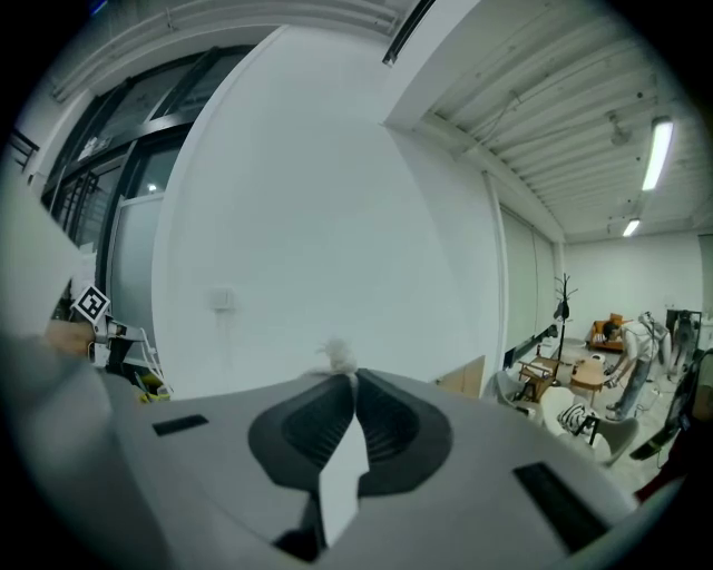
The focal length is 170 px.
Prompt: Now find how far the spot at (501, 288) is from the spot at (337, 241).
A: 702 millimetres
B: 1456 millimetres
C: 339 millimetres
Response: B

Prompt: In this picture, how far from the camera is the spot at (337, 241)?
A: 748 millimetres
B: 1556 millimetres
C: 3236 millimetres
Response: A

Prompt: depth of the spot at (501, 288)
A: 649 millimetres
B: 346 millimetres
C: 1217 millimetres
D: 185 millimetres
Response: C

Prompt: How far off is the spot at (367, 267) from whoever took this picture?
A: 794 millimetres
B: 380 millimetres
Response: A

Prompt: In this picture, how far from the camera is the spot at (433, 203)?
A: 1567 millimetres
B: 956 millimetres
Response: B

